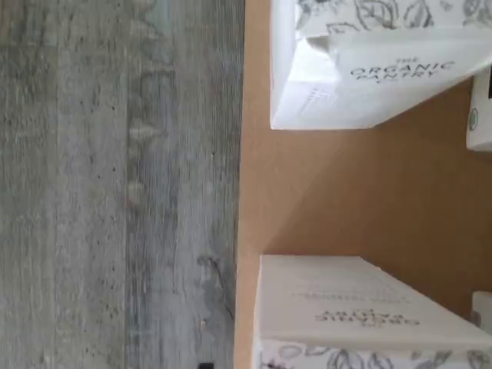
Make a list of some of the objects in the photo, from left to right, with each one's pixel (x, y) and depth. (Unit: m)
- white carton box: [311, 312], 0.146 m
- white carton box: [336, 64], 0.131 m
- brown cardboard sheet: [405, 194], 0.300 m

